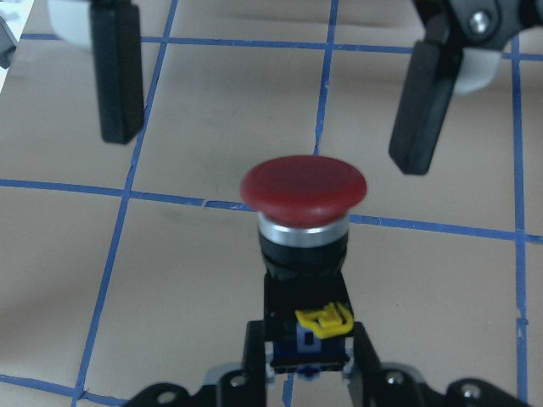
distance the surface at column 440, row 108 to the surface at column 479, row 52 (mm): 18
range to the surface at column 340, row 84 (mm): 522
depth reading for the surface at column 479, row 52 (mm): 101
the surface at column 440, row 108 depth from viewpoint (mm): 115
the surface at column 125, row 321 distance from lens (mm): 466
Euclidean distance the surface at column 83, row 162 to the surface at column 340, row 84 (mm): 362
